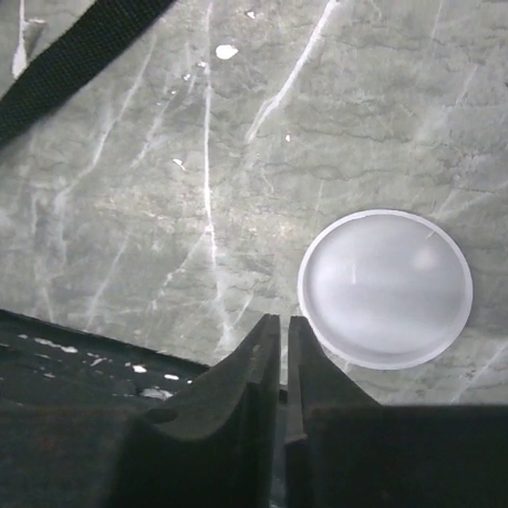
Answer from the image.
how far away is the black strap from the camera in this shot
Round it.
19 cm
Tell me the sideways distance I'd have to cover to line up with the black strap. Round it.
9 cm left
